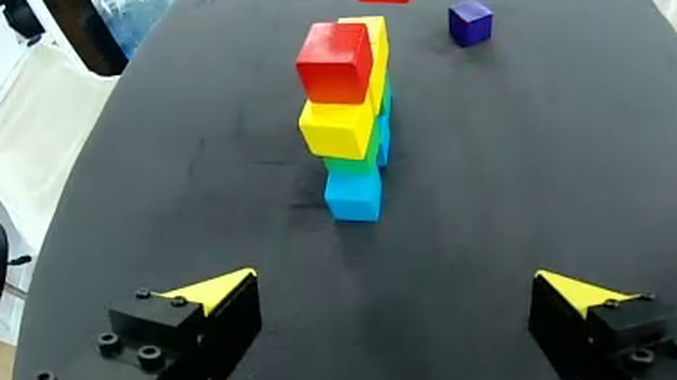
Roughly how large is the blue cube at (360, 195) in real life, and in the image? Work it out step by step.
True size ≈ 3.5 cm
Edges: (325, 195), (380, 195)
Size in the image = 380 - 325 = 55 px
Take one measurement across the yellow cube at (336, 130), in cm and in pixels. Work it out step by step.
True size ≈ 2.9 cm
Edges: (336, 104), (336, 156)
Size in the image = 156 - 104 = 52 px
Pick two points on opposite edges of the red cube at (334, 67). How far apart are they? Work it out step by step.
True size ≈ 4.2 cm
Edges: (334, 22), (334, 103)
Size in the image = 103 - 22 = 81 px
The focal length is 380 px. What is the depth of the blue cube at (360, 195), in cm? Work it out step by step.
Distance = focal length × true size / size in the image = 380 × 3.5 / 55 = 24.2 cm
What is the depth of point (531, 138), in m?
0.277
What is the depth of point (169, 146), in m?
0.310
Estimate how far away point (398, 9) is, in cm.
39.3
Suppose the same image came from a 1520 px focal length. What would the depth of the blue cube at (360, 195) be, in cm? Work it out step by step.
Distance = focal length × true size / size in the image = 1520 × 3.5 / 55 = 96.7 cm
